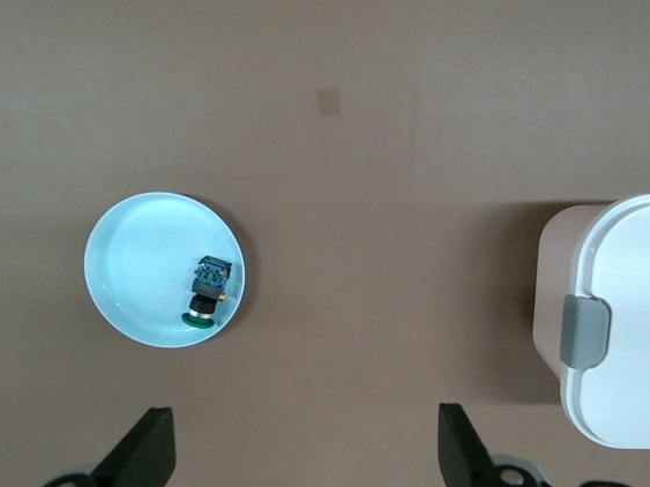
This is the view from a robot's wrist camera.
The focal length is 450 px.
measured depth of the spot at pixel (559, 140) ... 49.6 cm
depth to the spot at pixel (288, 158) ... 51.0 cm
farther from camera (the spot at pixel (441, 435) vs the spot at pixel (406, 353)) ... the spot at pixel (406, 353)
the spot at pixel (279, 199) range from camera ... 51.9 cm
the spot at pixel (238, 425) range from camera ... 57.4 cm
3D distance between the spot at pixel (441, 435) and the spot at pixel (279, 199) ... 40.3 cm
